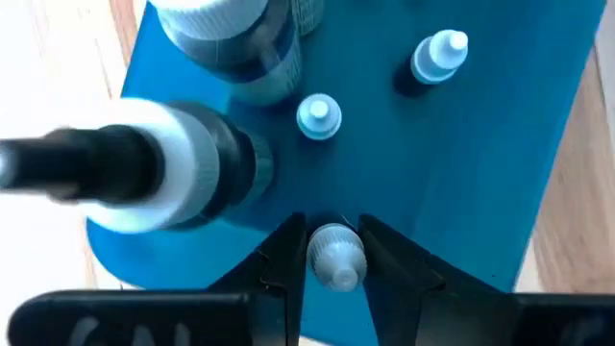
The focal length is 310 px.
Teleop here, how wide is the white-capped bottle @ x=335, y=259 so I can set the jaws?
Width-wise, the white-capped bottle @ x=335, y=259 comes in at 0.7 in.

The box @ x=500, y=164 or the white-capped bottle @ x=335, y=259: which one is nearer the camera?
For the box @ x=500, y=164 versus the white-capped bottle @ x=335, y=259, closer to the camera is the white-capped bottle.

